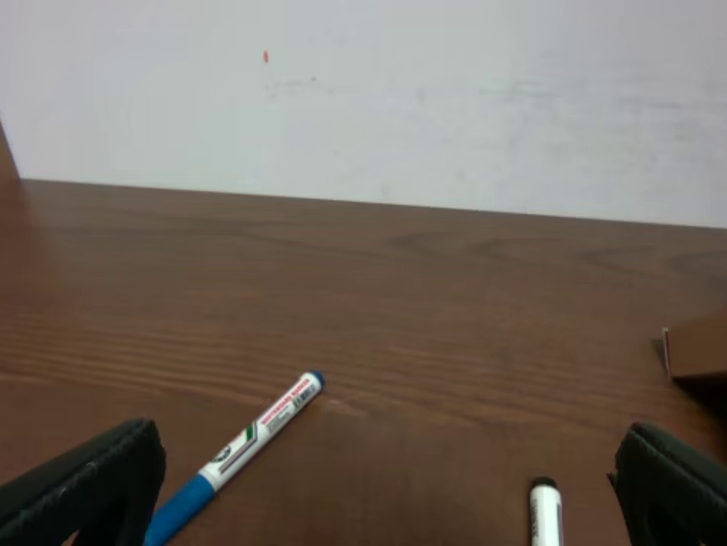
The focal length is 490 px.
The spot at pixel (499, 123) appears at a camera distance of 55 cm.
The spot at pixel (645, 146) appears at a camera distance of 54 cm.
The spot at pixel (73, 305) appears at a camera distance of 43 cm.
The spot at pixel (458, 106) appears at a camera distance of 55 cm.
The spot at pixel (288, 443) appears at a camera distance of 31 cm.
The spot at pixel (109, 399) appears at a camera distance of 34 cm.
